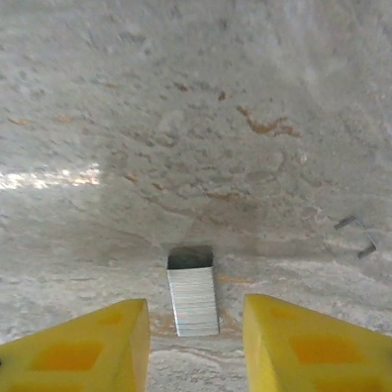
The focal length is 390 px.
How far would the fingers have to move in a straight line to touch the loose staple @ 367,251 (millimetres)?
About 51 millimetres straight-line.
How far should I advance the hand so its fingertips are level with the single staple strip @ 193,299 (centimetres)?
1.6 centimetres along the approach axis.
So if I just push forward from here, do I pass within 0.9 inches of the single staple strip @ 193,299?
Yes.
